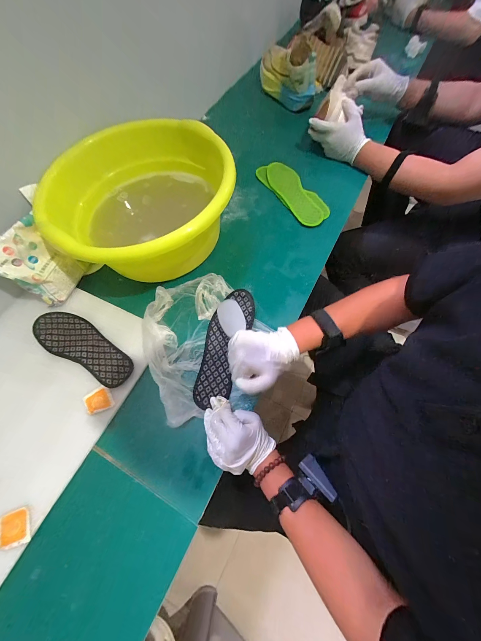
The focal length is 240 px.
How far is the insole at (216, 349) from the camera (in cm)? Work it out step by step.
Endpoints: (242, 289), (203, 411)
Real size ≈ 25.9 cm
Size in the image = √((242 − 203)² + (411 − 289)²) = 128 px
Distance from the camera = focal length × real size ÷ size in the image = 240 × 25.9 ÷ 128 = 48.6 cm
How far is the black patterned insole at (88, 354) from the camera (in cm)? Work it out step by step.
Endpoints: (36, 319), (130, 376)
Real size ≈ 22.7 cm
Size in the image = √((130 − 36)² + (376 − 319)²) = 110 px
Distance from the camera = focal length × real size ÷ size in the image = 240 × 22.7 ÷ 110 = 49.5 cm
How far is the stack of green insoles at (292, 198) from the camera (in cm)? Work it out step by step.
Endpoints: (266, 165), (322, 222)
Real size ≈ 21.6 cm
Size in the image = √((322 − 266)² + (222 − 165)²) = 80 px
Distance from the camera = focal length × real size ÷ size in the image = 240 × 21.6 ÷ 80 = 64.8 cm
